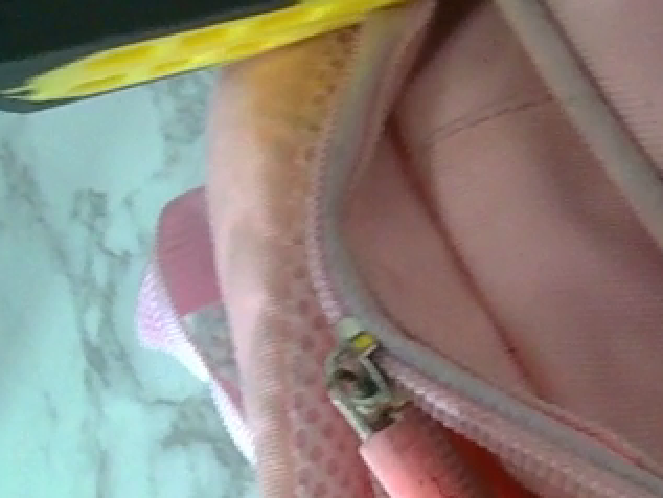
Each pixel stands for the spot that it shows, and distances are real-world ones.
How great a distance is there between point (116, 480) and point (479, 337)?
0.12 m

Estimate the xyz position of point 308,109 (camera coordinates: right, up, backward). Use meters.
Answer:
(-0.003, 0.021, -0.131)

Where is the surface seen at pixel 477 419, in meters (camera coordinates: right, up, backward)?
(0.018, -0.021, -0.099)

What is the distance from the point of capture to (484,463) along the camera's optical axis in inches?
4.11

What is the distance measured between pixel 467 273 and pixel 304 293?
0.96 inches

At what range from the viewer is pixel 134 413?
20.6 cm

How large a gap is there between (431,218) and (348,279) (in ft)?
0.07

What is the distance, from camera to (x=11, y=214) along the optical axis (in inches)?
9.53

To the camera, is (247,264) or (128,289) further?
(128,289)

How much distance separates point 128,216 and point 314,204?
0.362 feet

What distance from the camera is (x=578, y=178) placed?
4.51 inches

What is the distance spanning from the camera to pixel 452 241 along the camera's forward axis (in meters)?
0.12

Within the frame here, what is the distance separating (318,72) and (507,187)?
3.5 cm

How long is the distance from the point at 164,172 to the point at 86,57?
0.11 m

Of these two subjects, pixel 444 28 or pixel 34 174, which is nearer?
pixel 444 28

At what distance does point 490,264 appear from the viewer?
0.391 feet

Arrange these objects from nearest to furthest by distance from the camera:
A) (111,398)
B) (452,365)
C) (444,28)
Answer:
(452,365), (444,28), (111,398)

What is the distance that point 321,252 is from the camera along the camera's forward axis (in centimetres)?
11.6

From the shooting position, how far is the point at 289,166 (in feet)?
0.43

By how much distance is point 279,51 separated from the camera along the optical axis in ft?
0.45

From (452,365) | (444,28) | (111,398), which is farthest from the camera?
(111,398)

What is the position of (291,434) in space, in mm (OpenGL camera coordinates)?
(-5, -26, -116)

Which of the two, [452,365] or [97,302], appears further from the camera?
[97,302]
